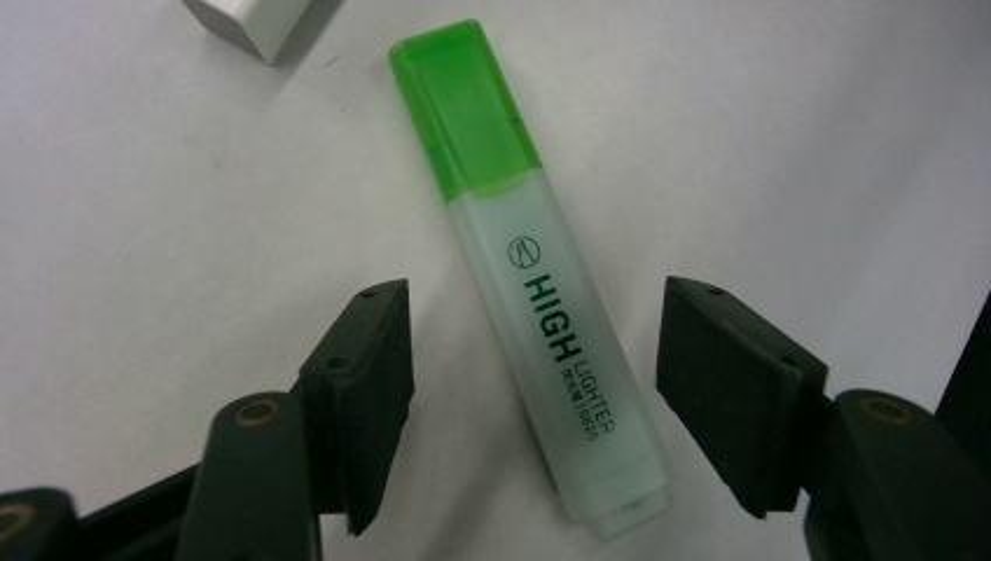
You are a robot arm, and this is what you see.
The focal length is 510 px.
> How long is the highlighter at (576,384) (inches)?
4.6
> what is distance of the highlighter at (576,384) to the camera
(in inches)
4.3
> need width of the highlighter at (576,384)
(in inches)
0.9
